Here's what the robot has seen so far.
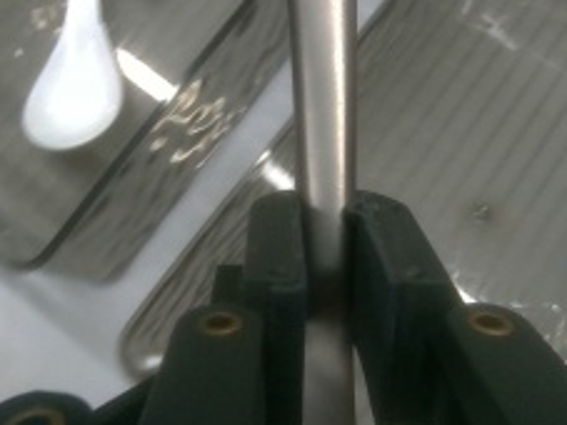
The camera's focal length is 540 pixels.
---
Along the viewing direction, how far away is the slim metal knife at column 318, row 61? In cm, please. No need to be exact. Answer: around 8 centimetres
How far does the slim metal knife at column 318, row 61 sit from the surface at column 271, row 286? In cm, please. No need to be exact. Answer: around 4 centimetres
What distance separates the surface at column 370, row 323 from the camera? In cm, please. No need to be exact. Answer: around 8 centimetres
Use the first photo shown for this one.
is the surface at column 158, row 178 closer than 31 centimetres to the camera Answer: yep
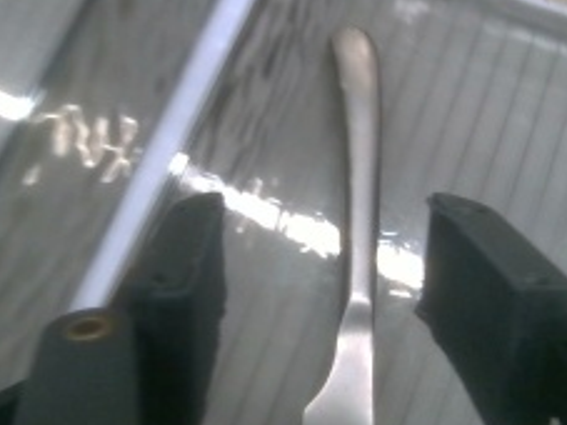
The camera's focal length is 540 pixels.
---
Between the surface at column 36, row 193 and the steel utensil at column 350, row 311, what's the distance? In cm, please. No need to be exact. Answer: around 11 centimetres
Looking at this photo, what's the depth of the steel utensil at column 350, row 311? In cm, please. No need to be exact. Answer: around 19 centimetres
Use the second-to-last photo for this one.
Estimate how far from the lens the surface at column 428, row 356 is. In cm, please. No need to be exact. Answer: around 7 centimetres
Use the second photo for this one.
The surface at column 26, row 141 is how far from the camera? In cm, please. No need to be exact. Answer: around 13 centimetres
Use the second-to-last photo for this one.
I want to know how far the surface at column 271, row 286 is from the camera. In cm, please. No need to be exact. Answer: around 7 centimetres
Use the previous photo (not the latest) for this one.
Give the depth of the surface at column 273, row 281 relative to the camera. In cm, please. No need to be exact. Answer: around 7 centimetres
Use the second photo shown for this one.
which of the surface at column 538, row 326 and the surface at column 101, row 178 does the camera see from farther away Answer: the surface at column 101, row 178
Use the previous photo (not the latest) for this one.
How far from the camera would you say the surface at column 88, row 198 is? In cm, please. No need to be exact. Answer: around 17 centimetres
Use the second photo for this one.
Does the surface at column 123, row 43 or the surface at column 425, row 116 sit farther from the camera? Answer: the surface at column 425, row 116
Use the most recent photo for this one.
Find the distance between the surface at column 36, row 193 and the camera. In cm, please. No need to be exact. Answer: around 14 centimetres
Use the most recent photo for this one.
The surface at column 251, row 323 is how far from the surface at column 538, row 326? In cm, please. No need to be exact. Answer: around 13 centimetres
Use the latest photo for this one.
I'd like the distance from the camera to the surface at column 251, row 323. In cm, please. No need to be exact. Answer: around 19 centimetres
